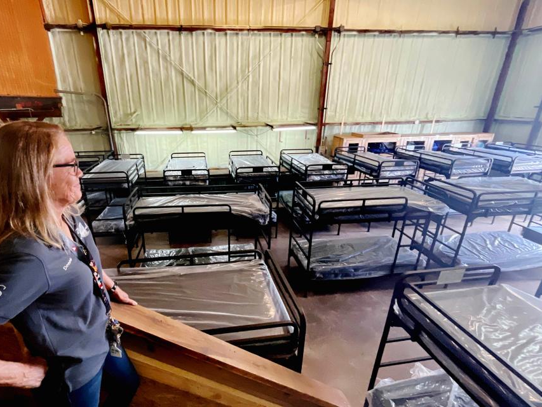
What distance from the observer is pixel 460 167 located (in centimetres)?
515

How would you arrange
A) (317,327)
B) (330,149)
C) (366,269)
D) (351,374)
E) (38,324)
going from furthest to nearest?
(330,149) → (366,269) → (317,327) → (351,374) → (38,324)

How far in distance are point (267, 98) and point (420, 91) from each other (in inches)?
167

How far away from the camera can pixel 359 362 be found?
2.55m

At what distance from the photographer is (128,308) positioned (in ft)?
4.56

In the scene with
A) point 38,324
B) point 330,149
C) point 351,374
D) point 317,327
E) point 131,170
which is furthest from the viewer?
point 330,149

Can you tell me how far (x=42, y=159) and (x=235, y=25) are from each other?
632 cm

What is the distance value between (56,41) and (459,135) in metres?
9.86

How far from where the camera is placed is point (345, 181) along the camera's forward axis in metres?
4.28

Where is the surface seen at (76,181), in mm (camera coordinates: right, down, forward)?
(-764, -86, 1025)

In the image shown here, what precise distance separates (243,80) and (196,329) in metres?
6.07

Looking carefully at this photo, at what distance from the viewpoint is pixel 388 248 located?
13.1 feet

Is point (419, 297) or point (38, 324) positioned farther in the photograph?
point (419, 297)

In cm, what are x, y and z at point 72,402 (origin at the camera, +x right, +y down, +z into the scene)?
(-76, 76, 100)

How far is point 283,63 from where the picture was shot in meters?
6.41

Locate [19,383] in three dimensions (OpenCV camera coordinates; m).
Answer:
(-0.84, 0.60, 0.87)

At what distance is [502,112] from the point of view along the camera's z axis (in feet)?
25.0

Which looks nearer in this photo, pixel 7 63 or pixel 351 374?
pixel 351 374

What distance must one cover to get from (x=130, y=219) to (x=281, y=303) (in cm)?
231

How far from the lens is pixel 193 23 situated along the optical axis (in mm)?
5754

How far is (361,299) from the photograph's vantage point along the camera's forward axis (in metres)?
3.35

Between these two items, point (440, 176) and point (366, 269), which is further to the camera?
point (440, 176)

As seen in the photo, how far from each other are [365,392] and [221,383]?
4.98 feet
